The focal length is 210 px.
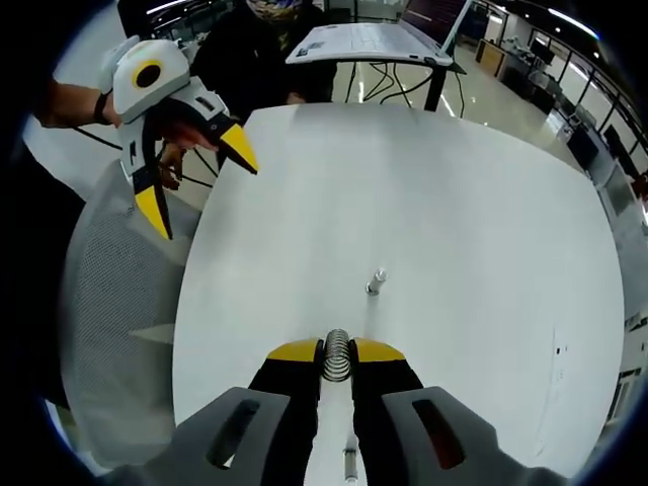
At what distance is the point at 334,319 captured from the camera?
0.723ft

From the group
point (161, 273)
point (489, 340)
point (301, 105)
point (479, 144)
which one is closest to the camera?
point (489, 340)

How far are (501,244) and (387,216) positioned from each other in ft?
0.596

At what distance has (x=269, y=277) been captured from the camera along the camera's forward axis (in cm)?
24.1

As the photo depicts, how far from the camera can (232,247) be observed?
25.9 centimetres

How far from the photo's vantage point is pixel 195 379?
19.2 centimetres

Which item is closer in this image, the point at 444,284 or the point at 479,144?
the point at 444,284

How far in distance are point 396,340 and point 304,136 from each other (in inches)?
13.41

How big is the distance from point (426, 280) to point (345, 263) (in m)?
0.097

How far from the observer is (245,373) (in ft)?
0.651

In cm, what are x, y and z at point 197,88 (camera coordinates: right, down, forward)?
(-12.9, -15.3, 13.2)

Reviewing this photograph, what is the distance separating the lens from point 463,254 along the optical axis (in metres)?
0.240

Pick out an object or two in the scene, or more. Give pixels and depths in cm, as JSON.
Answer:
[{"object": "spring", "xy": [336, 354], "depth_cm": 10.5}]

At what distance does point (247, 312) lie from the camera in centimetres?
22.6

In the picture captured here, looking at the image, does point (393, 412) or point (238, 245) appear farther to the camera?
point (238, 245)

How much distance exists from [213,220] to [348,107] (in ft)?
1.090

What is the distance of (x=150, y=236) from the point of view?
0.736ft

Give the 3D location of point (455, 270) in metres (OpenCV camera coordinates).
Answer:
(0.151, 0.029, 0.233)
